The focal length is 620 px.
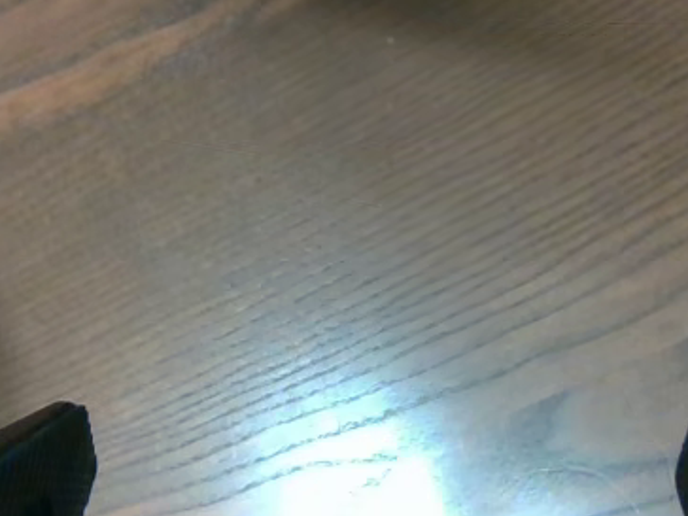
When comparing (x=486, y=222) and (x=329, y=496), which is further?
(x=329, y=496)

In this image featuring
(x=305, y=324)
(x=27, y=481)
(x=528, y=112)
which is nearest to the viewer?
(x=27, y=481)

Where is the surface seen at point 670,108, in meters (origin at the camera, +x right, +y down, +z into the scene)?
(0.122, -0.056, 0.219)

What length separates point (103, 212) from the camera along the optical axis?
0.815 ft

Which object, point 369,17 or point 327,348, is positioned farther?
point 327,348

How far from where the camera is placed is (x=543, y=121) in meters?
0.225

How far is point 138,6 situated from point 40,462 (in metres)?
0.197

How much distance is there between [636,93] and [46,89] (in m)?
0.226

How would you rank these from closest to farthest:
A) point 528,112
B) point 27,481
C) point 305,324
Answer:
point 27,481, point 528,112, point 305,324

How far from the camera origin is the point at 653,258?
229mm

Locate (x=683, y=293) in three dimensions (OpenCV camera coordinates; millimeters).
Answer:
(131, 14, 229)

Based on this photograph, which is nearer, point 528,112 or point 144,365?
point 528,112

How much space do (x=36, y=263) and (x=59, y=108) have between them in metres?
0.063

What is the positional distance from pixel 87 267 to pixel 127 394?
55 mm

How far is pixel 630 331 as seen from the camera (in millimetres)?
234

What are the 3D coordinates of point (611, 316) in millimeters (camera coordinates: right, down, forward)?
(104, 23, 234)

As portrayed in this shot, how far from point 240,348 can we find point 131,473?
0.241 ft

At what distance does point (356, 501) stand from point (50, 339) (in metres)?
0.143

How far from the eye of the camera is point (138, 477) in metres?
0.265

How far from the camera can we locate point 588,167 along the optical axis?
0.226 m

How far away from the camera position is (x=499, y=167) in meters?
0.229

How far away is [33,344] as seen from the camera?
26.1cm

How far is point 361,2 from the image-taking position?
0.225m
